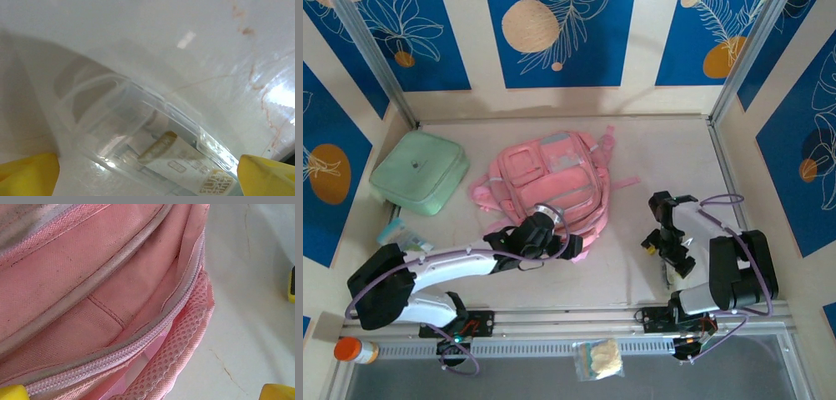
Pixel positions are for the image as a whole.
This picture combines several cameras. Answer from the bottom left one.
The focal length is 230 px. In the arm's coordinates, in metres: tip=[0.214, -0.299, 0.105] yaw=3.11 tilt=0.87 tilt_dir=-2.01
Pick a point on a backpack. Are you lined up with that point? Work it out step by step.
Backpack: pixel (87, 283)
Spot straight below the gripper: (126, 394)
Error right in the image ≈ -0.023 m
Error up in the image ≈ 0.053 m
Image right, in the arm's axes = (cos(yaw), sin(yaw)) = (cos(3.11), sin(3.11)) = (-1.000, 0.032)
Image up, in the arm's axes = (-sin(yaw), cos(yaw)) = (-0.032, -1.000)
Move = error right × image right + error up × image up = -0.023 × (-1.000, 0.032) + 0.053 × (-0.032, -1.000) = (0.021, -0.054) m
New position = tip + move = (0.214, -0.299) + (0.021, -0.054) = (0.235, -0.353) m
Distance to move = √(0.021² + (-0.054)²) = 0.058 m
Lined up (within 0.02 m)? 0.058 ≥ 0.02, so no
